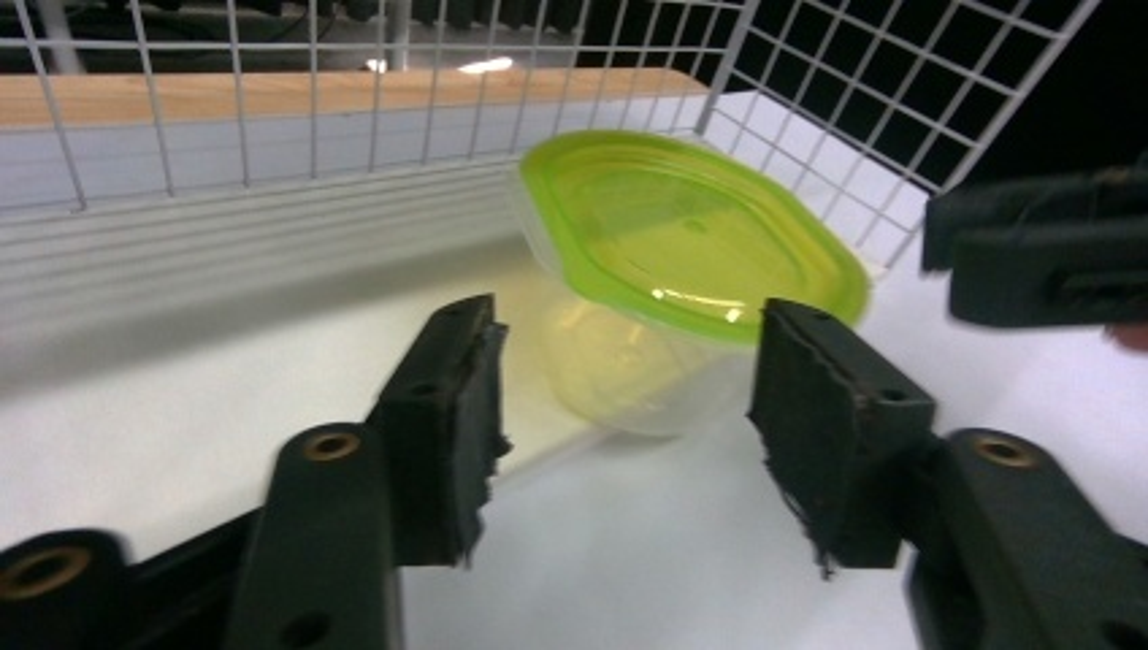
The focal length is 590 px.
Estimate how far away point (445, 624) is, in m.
0.15
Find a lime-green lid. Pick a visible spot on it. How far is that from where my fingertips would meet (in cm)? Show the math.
Where the fingertips would meet: at (627, 359), depth ≈ 11.2 cm
Lime-green lid: at (648, 196), depth ≈ 17.9 cm
Forward = object depth − fingertip depth = 17.9 − 11.2 = 6.7 cm
Right of the fingertips ≈ 1.3 cm
Down from the fingertips ≈ -4.6 cm
Total distance = √(forward² + right² + down²) = √(6.7² + 1.3² + (-4.6)²) = 8.2 cm
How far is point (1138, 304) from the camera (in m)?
0.13
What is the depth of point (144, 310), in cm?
17.1
